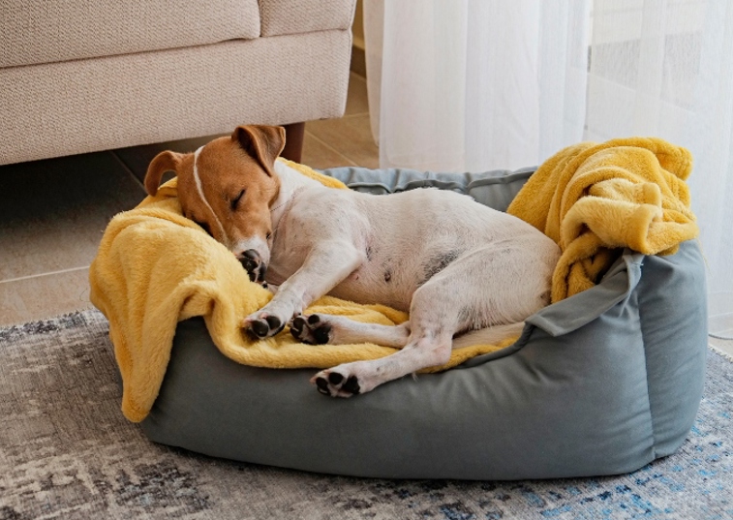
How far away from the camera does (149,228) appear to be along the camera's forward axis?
7.79ft

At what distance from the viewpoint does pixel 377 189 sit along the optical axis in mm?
2990

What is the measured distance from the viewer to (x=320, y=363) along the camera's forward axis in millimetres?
2057

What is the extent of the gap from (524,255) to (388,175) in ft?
2.90

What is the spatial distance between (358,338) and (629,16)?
56.4 inches

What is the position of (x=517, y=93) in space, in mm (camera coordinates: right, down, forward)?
(552, -609, 3512)

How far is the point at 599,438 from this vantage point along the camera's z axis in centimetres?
197

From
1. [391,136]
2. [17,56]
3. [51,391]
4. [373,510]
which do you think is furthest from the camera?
[391,136]

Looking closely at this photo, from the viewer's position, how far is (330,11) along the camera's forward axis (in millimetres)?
3523

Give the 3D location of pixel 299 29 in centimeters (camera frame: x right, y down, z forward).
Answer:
(-24, -84, 351)

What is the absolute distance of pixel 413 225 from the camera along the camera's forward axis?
8.14 ft

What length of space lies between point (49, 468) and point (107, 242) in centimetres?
63

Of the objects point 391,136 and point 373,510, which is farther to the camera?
point 391,136

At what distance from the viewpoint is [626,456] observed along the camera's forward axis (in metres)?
2.01

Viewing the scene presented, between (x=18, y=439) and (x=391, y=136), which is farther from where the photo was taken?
(x=391, y=136)

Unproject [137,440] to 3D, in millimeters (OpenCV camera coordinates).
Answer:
(-518, 408, 2180)

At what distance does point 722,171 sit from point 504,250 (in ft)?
2.68

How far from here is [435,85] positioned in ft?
12.7

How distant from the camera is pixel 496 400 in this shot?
1956 millimetres

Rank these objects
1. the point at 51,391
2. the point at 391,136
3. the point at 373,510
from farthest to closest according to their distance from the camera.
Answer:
1. the point at 391,136
2. the point at 51,391
3. the point at 373,510

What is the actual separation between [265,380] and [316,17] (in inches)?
73.8

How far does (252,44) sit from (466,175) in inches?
38.3

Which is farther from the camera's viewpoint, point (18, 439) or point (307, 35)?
point (307, 35)
